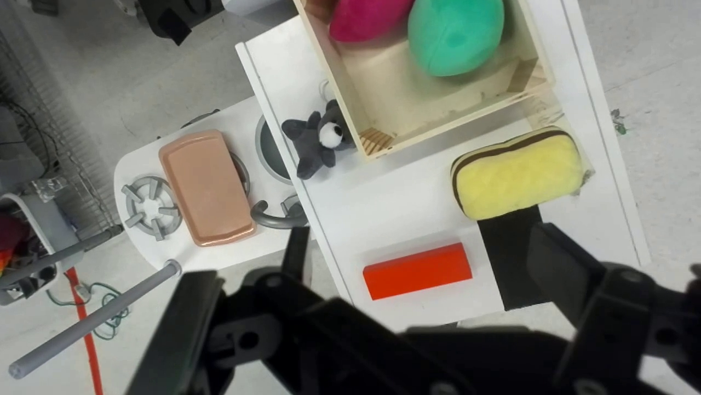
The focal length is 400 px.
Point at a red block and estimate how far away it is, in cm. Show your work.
Location: (419, 271)
Opposite edges: (366, 285), (467, 260)
Size in the image = √((467 - 366)² + (285 - 260)²) = 104 px
Physical size ≈ 9.1 cm
Distance = focal length · physical size / size in the image = 400 · 9.1 / 104 = 35.0 cm
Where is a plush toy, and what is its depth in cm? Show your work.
Location: (517, 173)
Opposite edges: (506, 140), (528, 207)
Size in the image = √((528 - 506)² + (207 - 140)²) = 71 px
Physical size ≈ 5.1 cm
Distance = focal length · physical size / size in the image = 400 · 5.1 / 71 = 28.7 cm
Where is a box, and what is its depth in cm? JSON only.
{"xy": [405, 104], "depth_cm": 33.1}
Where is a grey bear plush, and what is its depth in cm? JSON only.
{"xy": [320, 139], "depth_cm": 31.9}
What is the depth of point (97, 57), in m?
1.328
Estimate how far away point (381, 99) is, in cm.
33.4
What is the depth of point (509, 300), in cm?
35.7
